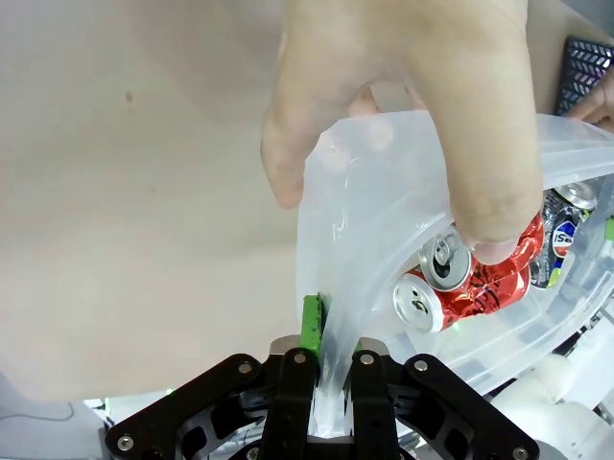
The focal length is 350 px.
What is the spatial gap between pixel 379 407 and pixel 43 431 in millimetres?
2969

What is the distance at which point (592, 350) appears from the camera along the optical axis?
131.1cm

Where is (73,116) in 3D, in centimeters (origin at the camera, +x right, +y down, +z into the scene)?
(-20.2, -10.3, 24.1)

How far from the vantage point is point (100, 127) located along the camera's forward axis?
0.26 m

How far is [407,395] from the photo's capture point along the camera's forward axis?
0.331 ft

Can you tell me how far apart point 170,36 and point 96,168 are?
0.14m

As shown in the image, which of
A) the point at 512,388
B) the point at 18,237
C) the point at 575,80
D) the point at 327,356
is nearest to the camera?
the point at 327,356

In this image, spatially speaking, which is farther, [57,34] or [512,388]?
[512,388]

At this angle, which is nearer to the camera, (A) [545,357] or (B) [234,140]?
(B) [234,140]

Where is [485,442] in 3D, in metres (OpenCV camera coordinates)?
(0.047, 0.054, 0.071)

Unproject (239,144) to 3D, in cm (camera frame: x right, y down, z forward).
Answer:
(-6.3, -8.5, 31.4)

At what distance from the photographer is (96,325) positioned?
36.8 cm

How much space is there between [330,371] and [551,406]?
30.27 inches

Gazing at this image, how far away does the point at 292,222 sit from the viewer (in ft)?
1.26

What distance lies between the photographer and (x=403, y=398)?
0.335 ft

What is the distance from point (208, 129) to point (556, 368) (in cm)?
85.0

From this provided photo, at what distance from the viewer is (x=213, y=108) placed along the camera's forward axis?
286mm

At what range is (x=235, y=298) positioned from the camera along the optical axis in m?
0.42

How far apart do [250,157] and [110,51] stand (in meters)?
0.17

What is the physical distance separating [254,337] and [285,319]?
52 mm

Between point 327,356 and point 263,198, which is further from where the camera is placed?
point 263,198

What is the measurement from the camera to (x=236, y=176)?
331 mm

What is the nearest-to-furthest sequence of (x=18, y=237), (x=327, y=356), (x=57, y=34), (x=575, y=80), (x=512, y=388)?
1. (x=327, y=356)
2. (x=57, y=34)
3. (x=18, y=237)
4. (x=575, y=80)
5. (x=512, y=388)
